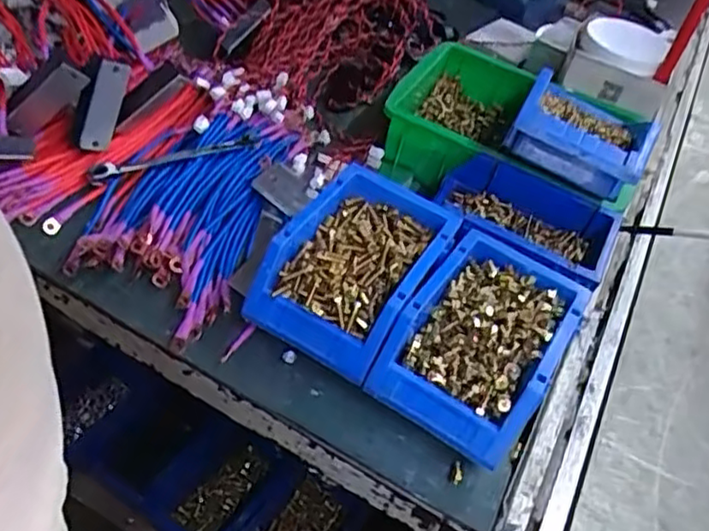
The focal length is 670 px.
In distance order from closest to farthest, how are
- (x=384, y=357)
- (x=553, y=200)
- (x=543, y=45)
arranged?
(x=384, y=357), (x=553, y=200), (x=543, y=45)

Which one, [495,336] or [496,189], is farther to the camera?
[496,189]

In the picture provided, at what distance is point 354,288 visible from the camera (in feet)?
1.60

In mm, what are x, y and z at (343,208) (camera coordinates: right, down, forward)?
(-9, -46, 544)

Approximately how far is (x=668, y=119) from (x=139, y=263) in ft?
2.42

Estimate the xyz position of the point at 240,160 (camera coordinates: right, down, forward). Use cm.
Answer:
(-10.4, -9.5, 60.7)

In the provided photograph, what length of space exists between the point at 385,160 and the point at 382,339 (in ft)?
0.82

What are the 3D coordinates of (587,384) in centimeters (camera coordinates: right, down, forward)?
(19.7, 10.0, 56.3)

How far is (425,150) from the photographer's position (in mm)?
637

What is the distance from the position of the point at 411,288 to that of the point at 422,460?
122 millimetres

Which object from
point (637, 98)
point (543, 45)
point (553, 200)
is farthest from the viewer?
point (543, 45)

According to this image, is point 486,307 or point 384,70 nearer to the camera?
point 486,307

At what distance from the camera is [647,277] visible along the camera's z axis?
655 mm

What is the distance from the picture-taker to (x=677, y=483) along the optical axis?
509mm

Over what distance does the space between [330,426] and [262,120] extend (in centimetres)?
32.3

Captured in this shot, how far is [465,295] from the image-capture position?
49.4 centimetres

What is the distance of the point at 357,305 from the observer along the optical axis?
1.578 feet

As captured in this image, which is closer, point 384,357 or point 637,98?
point 384,357

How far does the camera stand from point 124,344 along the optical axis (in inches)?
19.84

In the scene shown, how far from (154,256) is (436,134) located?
27.5 centimetres

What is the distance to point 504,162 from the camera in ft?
1.99

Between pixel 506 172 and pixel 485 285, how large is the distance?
0.442ft

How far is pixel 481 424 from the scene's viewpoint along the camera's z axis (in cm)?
44.7
